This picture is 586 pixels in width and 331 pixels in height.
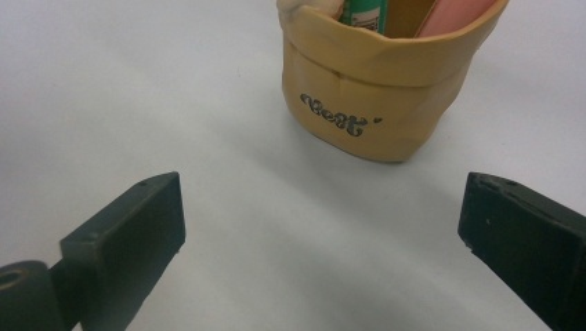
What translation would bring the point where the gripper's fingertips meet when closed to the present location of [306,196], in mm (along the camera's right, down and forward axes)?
(-2, 7, 37)

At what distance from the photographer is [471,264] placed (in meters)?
0.125

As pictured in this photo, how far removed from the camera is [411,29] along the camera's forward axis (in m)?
0.146

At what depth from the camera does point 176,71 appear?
0.206m

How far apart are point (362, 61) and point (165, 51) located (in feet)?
0.570

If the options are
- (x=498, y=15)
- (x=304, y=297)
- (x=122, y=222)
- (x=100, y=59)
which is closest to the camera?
(x=122, y=222)

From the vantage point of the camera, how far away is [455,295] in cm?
12.1

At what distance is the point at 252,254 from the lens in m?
0.141

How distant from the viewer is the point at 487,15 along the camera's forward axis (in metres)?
0.084

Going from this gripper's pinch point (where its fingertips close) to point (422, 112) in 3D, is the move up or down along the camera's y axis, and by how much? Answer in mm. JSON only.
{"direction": "up", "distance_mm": 29}

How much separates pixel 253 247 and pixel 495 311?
0.103m

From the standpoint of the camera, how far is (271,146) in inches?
6.54

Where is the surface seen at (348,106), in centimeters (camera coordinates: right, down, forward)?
(2.2, -2.3, 11.8)

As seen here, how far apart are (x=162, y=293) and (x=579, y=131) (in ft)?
0.699

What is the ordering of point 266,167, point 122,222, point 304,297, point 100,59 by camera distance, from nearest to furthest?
point 122,222 → point 304,297 → point 266,167 → point 100,59

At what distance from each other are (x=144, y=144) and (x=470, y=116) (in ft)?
0.606

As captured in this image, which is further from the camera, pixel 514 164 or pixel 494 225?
pixel 514 164

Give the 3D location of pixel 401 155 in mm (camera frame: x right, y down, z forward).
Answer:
(51, -5, 140)

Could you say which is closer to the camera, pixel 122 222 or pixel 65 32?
pixel 122 222

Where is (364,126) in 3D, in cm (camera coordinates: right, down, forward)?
(3.0, -1.6, 12.4)

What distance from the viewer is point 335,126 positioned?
5.30 inches

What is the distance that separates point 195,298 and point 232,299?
1.8cm

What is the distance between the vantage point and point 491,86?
163 millimetres

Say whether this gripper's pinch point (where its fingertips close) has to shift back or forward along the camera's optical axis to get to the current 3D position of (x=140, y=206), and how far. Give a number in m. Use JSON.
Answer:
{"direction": "back", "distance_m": 0.043}

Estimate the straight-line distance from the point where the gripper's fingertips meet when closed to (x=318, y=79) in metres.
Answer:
0.042

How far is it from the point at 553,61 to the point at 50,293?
231 millimetres

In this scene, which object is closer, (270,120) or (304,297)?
(304,297)
